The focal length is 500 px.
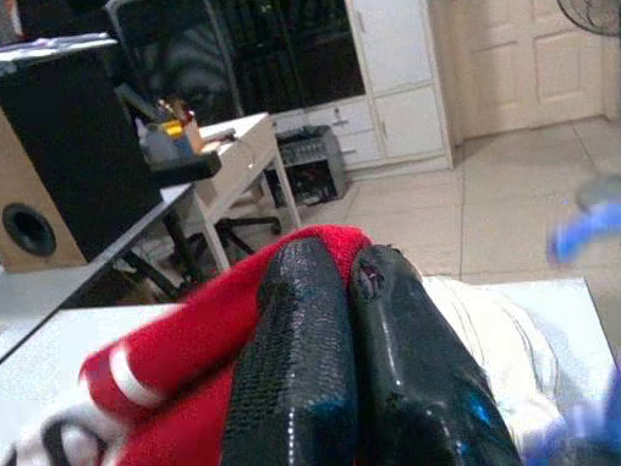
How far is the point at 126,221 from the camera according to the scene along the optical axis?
99.2cm

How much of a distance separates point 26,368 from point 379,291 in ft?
2.316

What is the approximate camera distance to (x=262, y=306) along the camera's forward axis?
0.080 meters

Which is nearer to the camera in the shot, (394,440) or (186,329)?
(394,440)

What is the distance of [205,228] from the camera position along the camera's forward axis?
121.1cm

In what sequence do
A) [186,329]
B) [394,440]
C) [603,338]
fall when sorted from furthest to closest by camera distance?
[603,338]
[186,329]
[394,440]

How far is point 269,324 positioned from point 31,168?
886 millimetres

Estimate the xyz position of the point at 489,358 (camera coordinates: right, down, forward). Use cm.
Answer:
(12.7, 9.0, 35.7)

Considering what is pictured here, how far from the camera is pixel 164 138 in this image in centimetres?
120.7

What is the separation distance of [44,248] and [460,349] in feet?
3.209

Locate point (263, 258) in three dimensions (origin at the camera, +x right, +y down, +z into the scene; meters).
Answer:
(-0.009, 0.005, 0.097)

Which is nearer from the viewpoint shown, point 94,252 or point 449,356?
point 449,356

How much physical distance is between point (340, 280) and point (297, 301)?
0.012 metres

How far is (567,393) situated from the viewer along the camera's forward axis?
0.388 m

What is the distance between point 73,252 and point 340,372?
3.034 ft

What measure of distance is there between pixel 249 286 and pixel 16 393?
2.080ft

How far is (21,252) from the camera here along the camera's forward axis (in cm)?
92.5

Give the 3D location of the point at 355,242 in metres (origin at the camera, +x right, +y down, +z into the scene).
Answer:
(0.008, 0.002, 0.094)

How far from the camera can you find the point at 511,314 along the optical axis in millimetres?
394

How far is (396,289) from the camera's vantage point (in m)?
0.073

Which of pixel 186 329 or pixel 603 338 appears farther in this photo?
pixel 603 338

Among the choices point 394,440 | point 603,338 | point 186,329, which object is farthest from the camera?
point 603,338

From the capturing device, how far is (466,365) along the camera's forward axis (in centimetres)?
6.5
